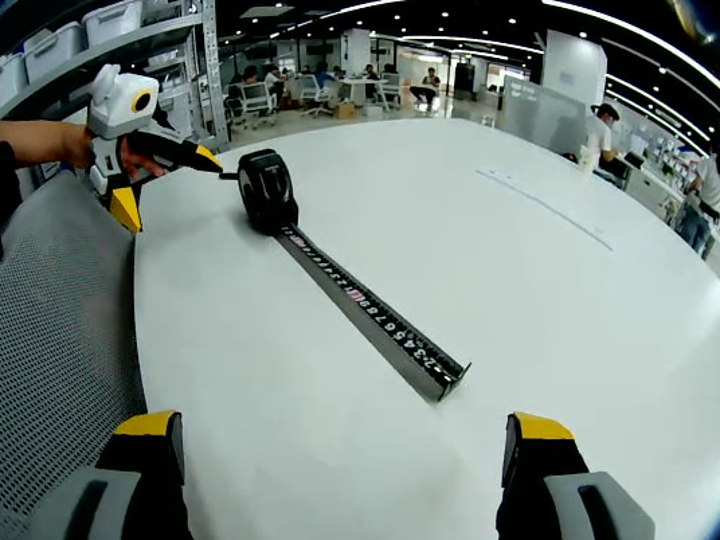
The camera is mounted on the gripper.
Q1. Which is the closer of the two, the spot at [323, 247] or the spot at [214, 82]?
A1. spot at [323, 247]

Q2. What distance separates the spot at [504, 388] from the camera? Answer in inches.
A2. 6.7

Q3. From this vantage point, how far off is the spot at [234, 337]? Answer in inches.
A3. 7.8

Q4. How far away from the viewer does the spot at [280, 277] sit? Answer in inches.
A4. 9.8

Q5. What's the range from the camera to the spot at [355, 493]? Answer in inches.
A5. 4.7

